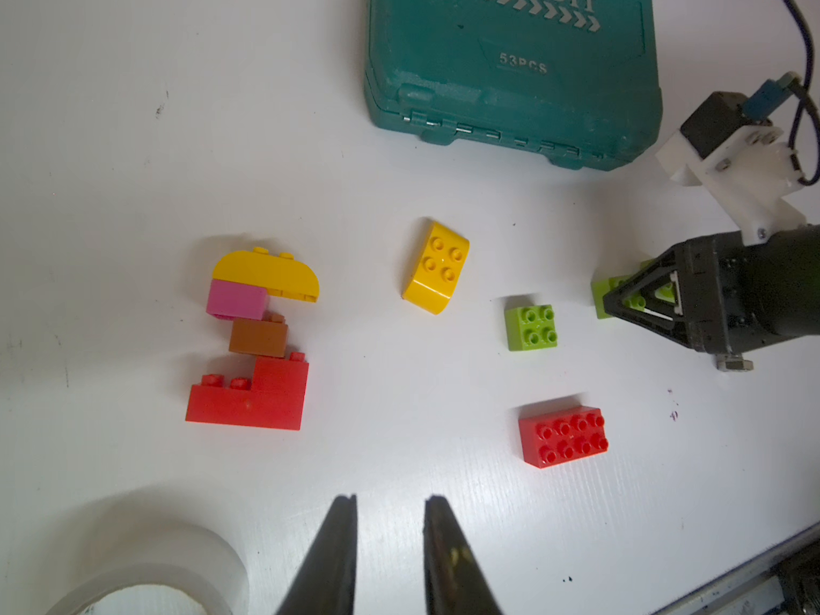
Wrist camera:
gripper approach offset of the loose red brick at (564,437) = 0.139 m
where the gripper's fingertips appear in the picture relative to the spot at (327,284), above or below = below
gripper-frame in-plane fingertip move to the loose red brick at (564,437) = right by 0.130 m, down by 0.113 m
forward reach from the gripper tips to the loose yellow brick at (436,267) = 0.183 m
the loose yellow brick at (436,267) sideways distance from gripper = right by 0.032 m
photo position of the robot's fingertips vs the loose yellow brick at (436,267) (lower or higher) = lower
